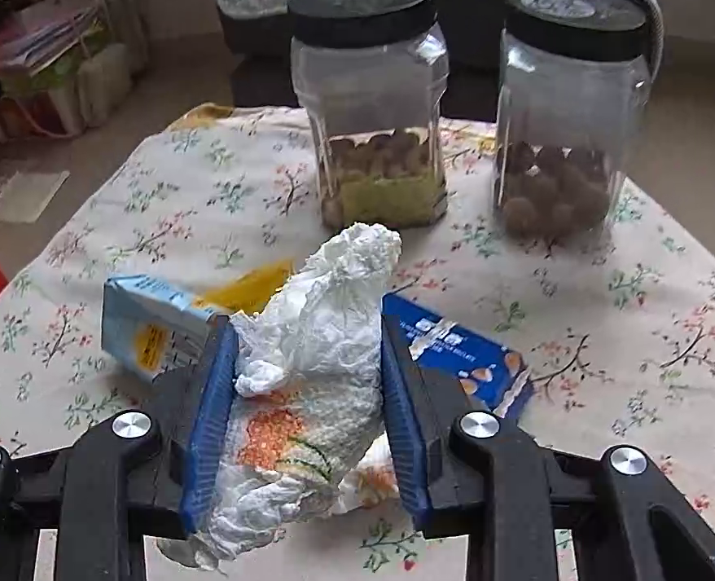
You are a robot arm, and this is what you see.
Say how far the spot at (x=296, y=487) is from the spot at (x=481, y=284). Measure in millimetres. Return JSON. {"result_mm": 242}
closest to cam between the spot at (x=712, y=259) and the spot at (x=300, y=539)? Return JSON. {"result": "spot at (x=300, y=539)"}
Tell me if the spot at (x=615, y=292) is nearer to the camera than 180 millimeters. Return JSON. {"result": false}
